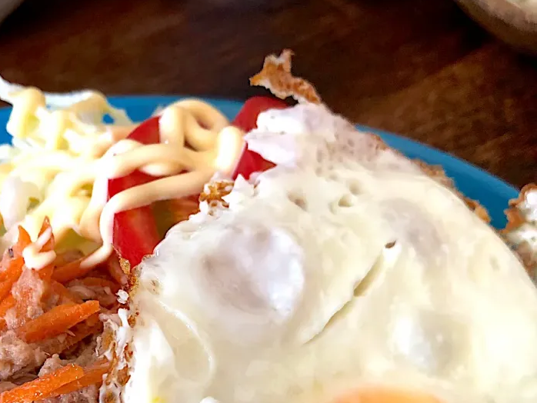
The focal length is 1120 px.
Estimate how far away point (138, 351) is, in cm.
19.9
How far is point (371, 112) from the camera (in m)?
0.325
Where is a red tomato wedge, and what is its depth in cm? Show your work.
Location: (142, 218)
Endpoints: (132, 267), (144, 121)
Size in pixels = √((144 − 132)² + (267 − 121)²) = 146 px
Physical size ≈ 3.2 cm
Depth = focal length × physical size ÷ size in pixels = 1120 × 3.2 ÷ 146 = 24.5 cm
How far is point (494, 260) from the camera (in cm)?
22.4
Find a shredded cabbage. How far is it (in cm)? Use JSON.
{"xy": [10, 172], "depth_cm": 27.1}
